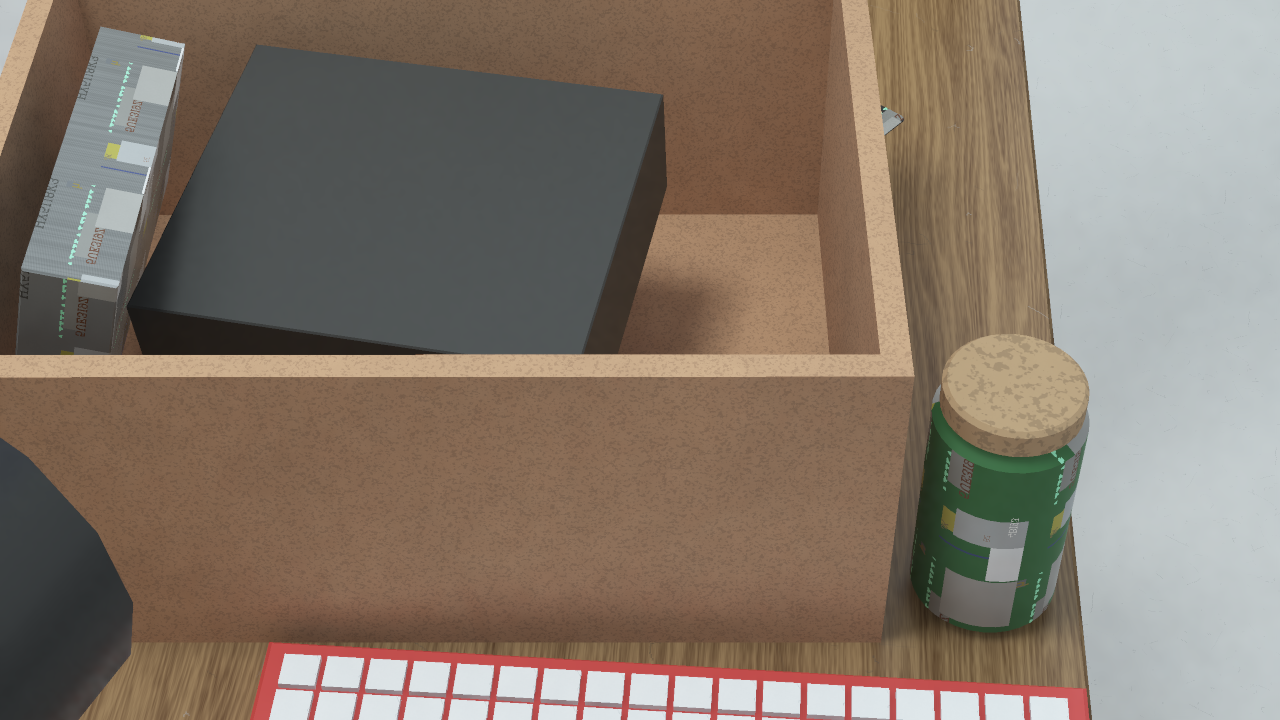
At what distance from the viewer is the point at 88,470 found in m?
0.864

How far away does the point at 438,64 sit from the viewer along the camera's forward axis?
1.074 meters

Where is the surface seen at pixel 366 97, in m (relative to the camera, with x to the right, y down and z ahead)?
(-0.129, -0.124, 0.994)

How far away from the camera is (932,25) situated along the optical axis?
50.06 inches

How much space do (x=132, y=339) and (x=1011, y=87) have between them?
0.521 m

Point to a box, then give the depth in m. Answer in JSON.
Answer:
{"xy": [407, 215], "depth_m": 0.943}

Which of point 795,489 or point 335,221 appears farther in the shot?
point 335,221

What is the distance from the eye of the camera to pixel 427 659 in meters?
0.921

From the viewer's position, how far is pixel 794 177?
112.7 cm

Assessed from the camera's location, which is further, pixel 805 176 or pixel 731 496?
pixel 805 176

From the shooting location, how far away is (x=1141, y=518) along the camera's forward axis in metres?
2.116

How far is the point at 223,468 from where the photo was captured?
0.863 m

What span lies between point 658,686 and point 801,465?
122 millimetres

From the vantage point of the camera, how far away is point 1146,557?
208.0 centimetres

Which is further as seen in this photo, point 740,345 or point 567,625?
point 740,345

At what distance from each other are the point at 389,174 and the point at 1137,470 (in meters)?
1.368

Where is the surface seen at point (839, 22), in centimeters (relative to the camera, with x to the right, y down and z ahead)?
(9.6, -16.2, 101.1)

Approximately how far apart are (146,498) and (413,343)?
0.420 feet
